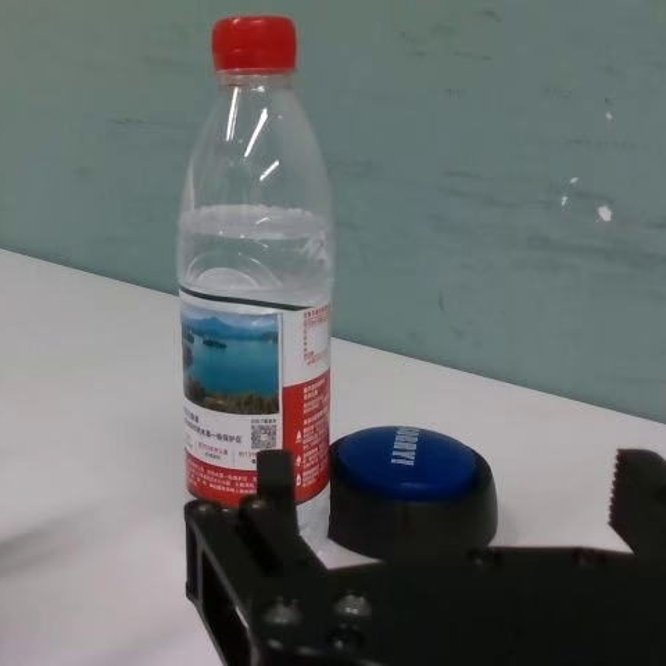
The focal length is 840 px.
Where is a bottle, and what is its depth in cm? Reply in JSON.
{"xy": [255, 242], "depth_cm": 31.0}
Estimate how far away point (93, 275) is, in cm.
87.2
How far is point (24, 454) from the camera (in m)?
0.474
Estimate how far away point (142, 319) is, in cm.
72.5
